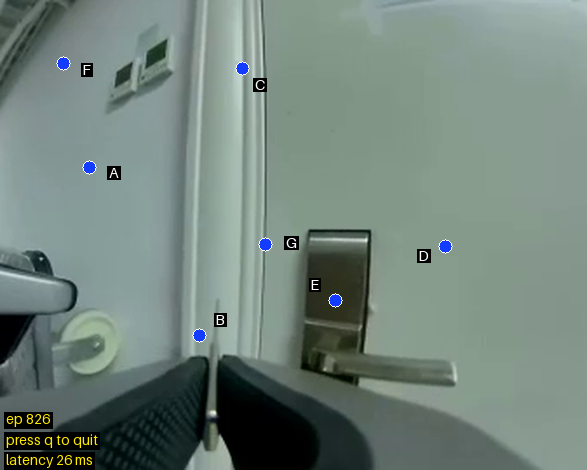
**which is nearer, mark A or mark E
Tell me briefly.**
Looks like mark E.

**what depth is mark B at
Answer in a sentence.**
The depth is 34.0 centimetres.

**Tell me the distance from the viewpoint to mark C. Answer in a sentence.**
It's 34.8 centimetres away.

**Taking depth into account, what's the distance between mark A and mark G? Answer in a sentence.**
I get 50.7 centimetres.

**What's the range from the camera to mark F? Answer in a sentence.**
I'd say 62.6 centimetres.

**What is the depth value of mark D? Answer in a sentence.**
I'd estimate 27.3 centimetres.

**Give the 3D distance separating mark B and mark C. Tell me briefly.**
About 39.8 centimetres, straight-line.

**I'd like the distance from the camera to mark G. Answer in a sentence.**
The depth is 34.0 centimetres.

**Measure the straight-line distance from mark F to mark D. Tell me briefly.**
Just about 124.8 centimetres.

